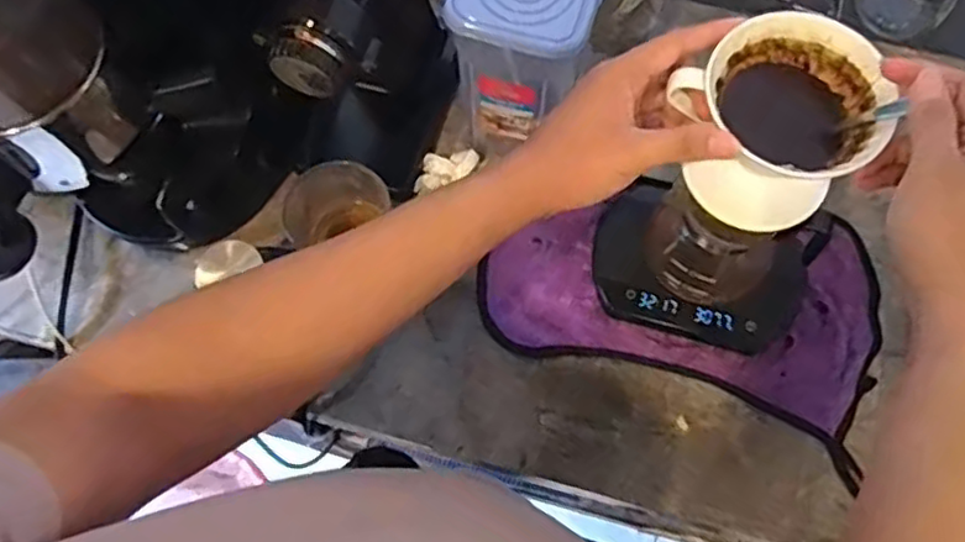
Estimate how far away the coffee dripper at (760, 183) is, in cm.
48.6
